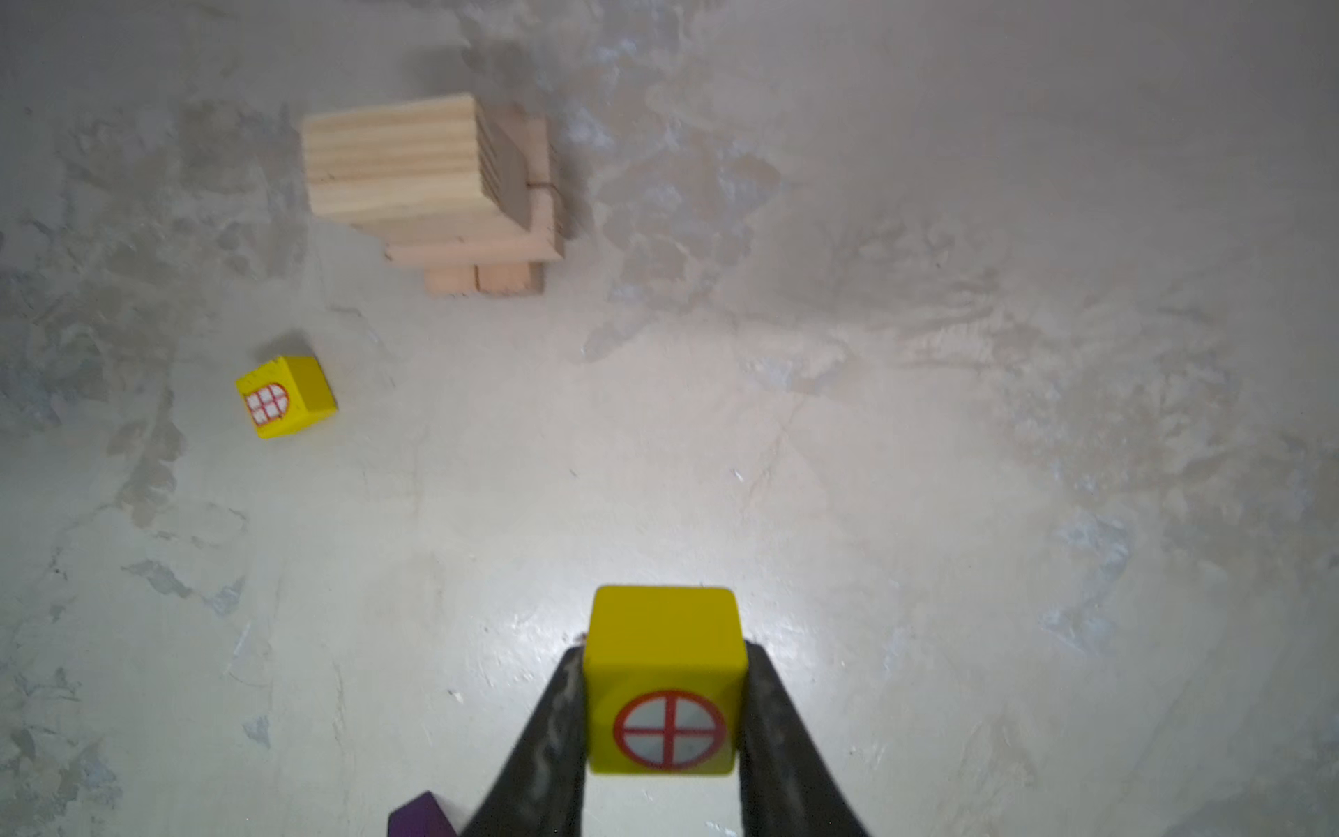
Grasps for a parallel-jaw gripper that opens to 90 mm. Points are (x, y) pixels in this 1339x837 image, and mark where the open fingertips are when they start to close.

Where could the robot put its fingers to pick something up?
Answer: [[401, 283], [494, 95]]

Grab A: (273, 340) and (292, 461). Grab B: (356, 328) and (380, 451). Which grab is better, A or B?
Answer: A

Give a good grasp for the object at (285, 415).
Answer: [[252, 437], [345, 352]]

